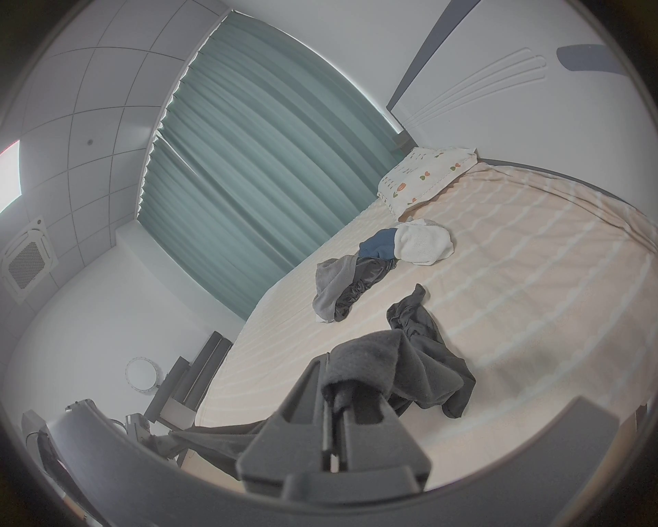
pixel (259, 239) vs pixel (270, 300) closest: pixel (270, 300)
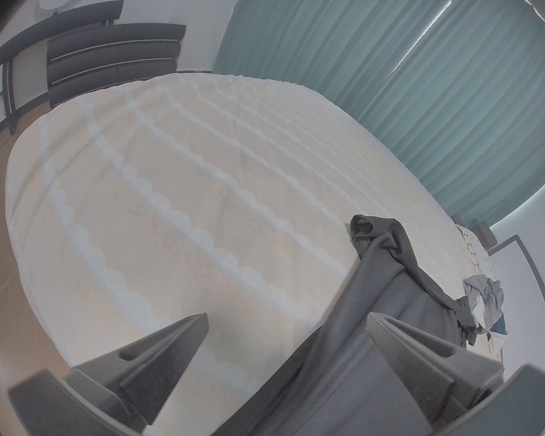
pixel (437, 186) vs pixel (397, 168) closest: pixel (397, 168)
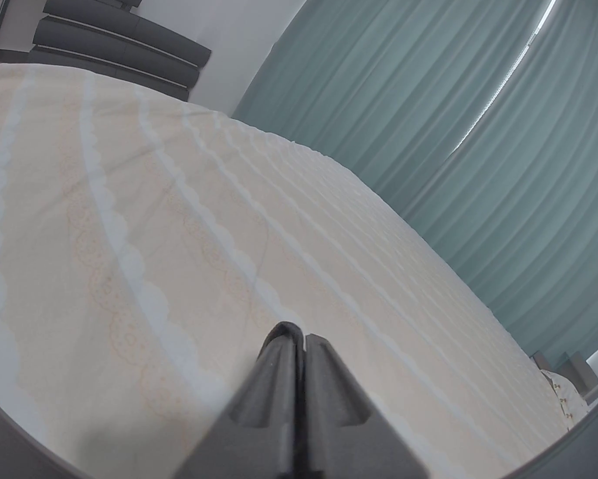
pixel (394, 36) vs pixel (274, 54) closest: pixel (394, 36)
